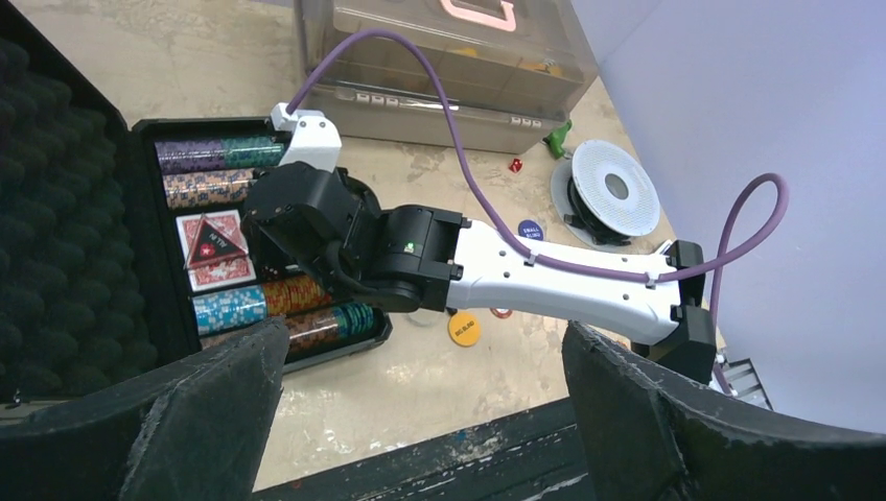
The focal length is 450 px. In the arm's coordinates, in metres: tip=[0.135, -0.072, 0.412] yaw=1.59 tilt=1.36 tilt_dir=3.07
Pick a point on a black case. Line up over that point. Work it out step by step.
Black case: at (148, 219)
Where the gripper would land: (287, 443)
Error right in the image ≈ -0.175 m
Error up in the image ≈ 0.197 m
Image right, in the arm's axes = (cos(yaw), sin(yaw)) = (cos(1.59), sin(1.59)) = (-0.019, 1.000)
Image up, in the arm's axes = (-sin(yaw), cos(yaw)) = (-1.000, -0.019)
Move = error right · image right + error up · image up = -0.175 · (-0.019, 1.000) + 0.197 · (-1.000, -0.019) = (-0.194, -0.179) m
Goal = tip + move = (0.135, -0.072) + (-0.194, -0.179) = (-0.059, -0.251) m
Length of the move = √((-0.194)² + (-0.179)²) = 0.264 m
Lined up already (within 0.02 m)? 0.264 ≥ 0.02, so no
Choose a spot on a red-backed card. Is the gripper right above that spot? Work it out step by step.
Red-backed card: at (213, 227)
Where the gripper would land: (287, 443)
Error right in the image ≈ -0.121 m
Error up in the image ≈ 0.220 m
Image right, in the arm's axes = (cos(yaw), sin(yaw)) = (cos(1.59), sin(1.59)) = (-0.019, 1.000)
Image up, in the arm's axes = (-sin(yaw), cos(yaw)) = (-1.000, -0.019)
Move = error right · image right + error up · image up = -0.121 · (-0.019, 1.000) + 0.220 · (-1.000, -0.019) = (-0.218, -0.125) m
Goal = tip + move = (0.135, -0.072) + (-0.218, -0.125) = (-0.083, -0.197) m
Length of the move = √((-0.218)² + (-0.125)²) = 0.251 m
Lined up (within 0.02 m)? 0.251 ≥ 0.02, so no
